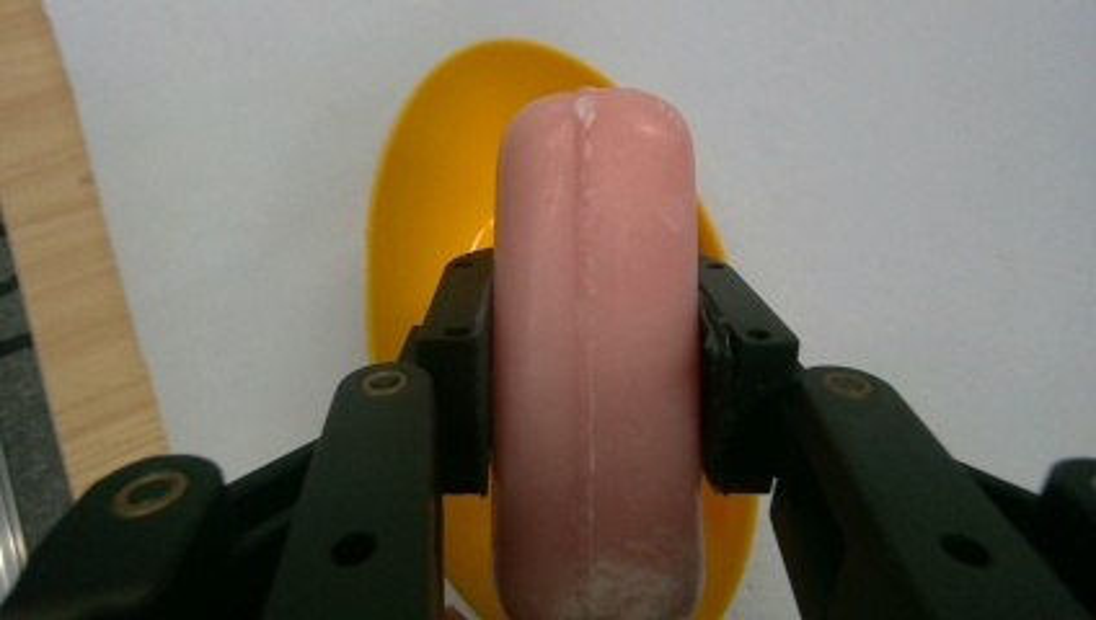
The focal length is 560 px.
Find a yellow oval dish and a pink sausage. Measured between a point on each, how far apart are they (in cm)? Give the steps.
Yellow oval dish: at (432, 210), depth ≈ 12.8 cm
Pink sausage: at (595, 443), depth ≈ 6.6 cm
Gap across the image ≈ 5.0 cm
Depth gap = 12.8 − 6.6 = 6.2 cm
Distance = √(gap across the image² + depth gap²) = √(5.0² + 6.2²) = 8.0 cm
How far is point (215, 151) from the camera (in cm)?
17.3
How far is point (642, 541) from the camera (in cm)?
6.5
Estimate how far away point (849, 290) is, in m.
0.169
